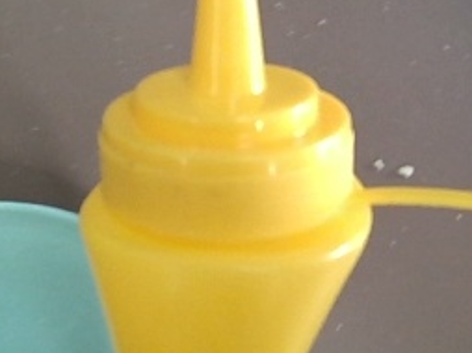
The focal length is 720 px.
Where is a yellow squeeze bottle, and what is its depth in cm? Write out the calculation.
Position in the image: (229, 212)
Edges: (95, 188), (337, 292)
Apparent size = √((337 - 95)² + (292 - 188)²) = 263 px
True size ≈ 3.9 cm
Distance from the camera = focal length × true size / apparent size = 720 × 3.9 / 263 = 10.7 cm
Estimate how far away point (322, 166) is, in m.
0.10
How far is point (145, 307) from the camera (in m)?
0.10
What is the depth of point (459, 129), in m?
0.40
